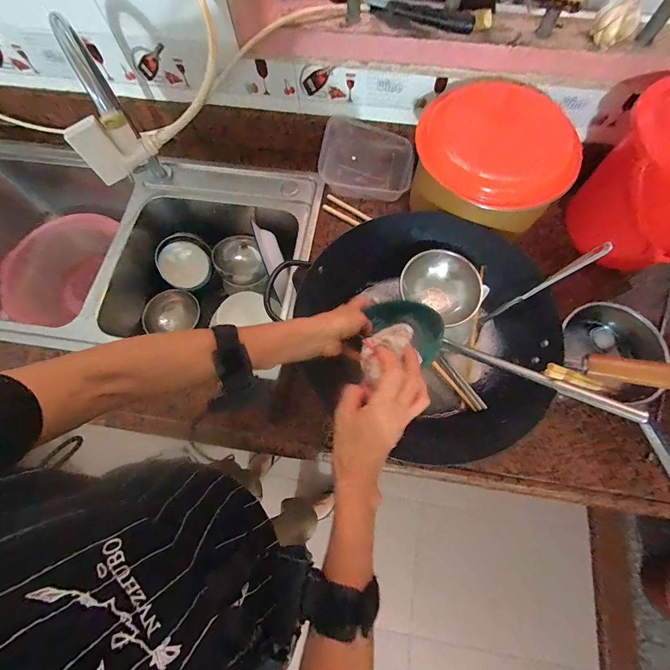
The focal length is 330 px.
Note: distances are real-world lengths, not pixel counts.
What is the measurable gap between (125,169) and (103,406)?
1.074 ft

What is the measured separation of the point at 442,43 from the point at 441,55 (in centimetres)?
1.5

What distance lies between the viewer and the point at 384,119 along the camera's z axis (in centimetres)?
60.0

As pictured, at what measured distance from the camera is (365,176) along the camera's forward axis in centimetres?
63.8

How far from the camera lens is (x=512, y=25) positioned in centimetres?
48.0

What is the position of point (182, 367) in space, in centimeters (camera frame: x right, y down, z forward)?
(-15.4, 3.2, 33.4)

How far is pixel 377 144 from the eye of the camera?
631 millimetres

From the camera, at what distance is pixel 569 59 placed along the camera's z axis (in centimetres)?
47.9

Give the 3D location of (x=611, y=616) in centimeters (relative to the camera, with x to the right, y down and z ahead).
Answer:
(84.2, 85.8, 101.2)

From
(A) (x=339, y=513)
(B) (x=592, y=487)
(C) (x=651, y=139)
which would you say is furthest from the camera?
(B) (x=592, y=487)

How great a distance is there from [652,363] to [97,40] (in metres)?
0.97

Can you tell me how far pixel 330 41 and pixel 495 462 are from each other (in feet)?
2.25

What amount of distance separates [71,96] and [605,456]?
45.07 inches

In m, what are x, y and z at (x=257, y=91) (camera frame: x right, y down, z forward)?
(-0.137, -0.431, 0.589)

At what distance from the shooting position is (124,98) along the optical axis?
636 millimetres

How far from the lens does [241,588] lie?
32.3cm

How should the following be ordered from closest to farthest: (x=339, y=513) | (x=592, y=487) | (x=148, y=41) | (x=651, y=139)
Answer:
(x=339, y=513) → (x=651, y=139) → (x=592, y=487) → (x=148, y=41)

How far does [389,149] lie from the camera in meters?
0.63

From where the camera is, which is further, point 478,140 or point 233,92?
point 233,92

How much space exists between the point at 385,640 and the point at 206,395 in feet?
3.74

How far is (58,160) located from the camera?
69.8 cm

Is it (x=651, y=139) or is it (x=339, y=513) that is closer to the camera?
(x=339, y=513)

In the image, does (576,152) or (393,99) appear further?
(393,99)
